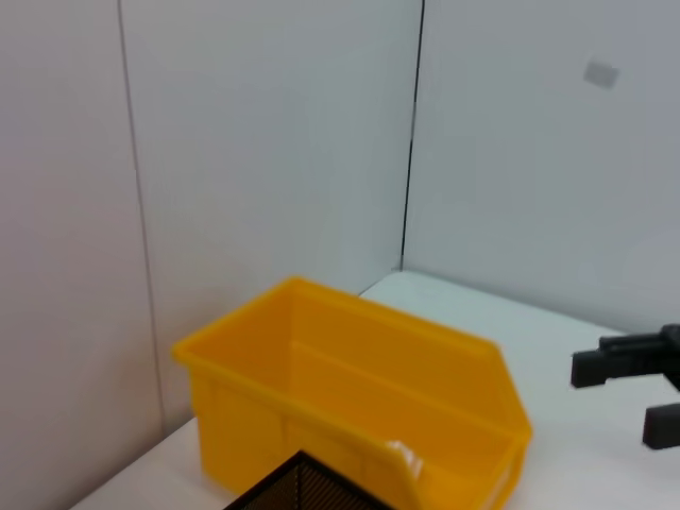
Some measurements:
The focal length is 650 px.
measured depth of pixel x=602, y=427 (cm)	57.0
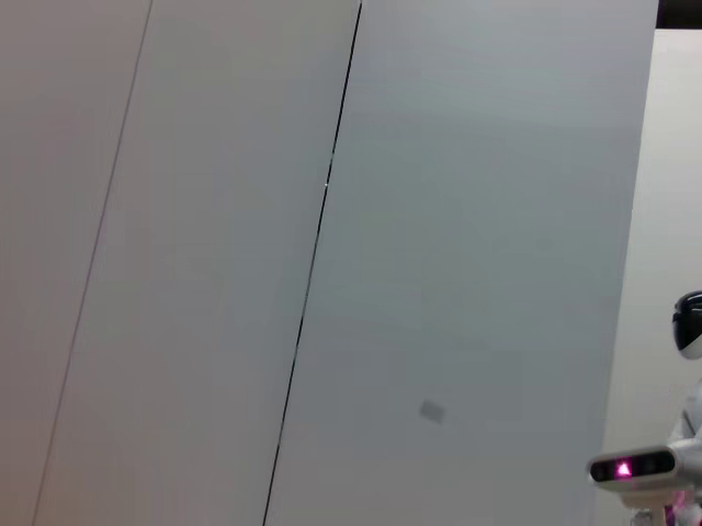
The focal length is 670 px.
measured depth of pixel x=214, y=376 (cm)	74.8
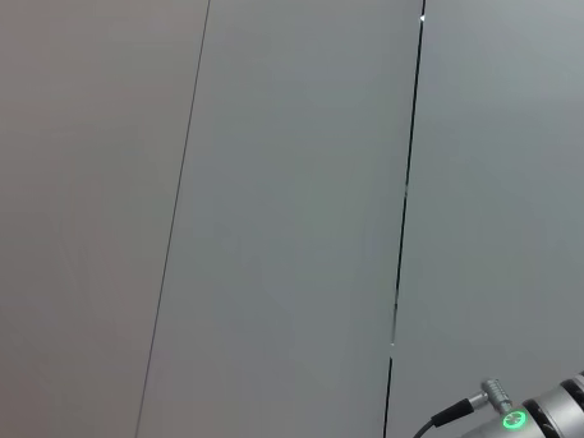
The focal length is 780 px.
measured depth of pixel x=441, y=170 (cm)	100.1
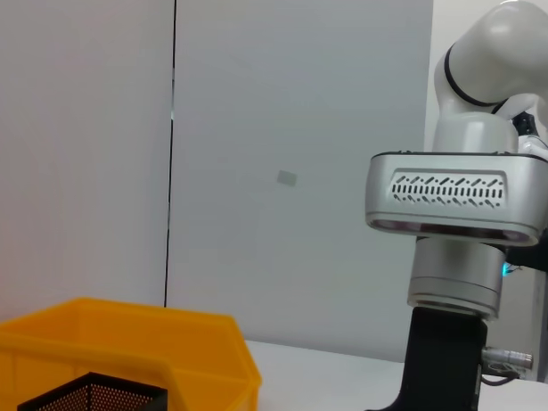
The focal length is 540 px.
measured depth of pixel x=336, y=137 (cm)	84.3
